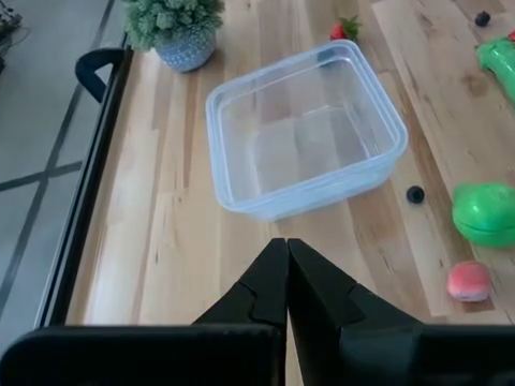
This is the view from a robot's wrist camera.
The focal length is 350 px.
Suppose the wrist-camera picture is spun 180 degrees. Of the strawberry seen at (347, 28) or the green ball, which ends up closer to the image's bottom?
[a] the green ball
[b] the strawberry
b
Which side of the green ball, right or left, should a spoon go if it must sit between the green ball and the strawberry seen at (347, 28) in the picture?
[a] right
[b] left
b
Turning the photo upside down by spinning it 180 degrees, on which side would the green ball appear, left or right?
[a] left
[b] right
a
Which way should the camera turn, left or right, for the dark berry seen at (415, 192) to leave the frame before whatever is at the centre of the current view does?
[a] left
[b] right
a
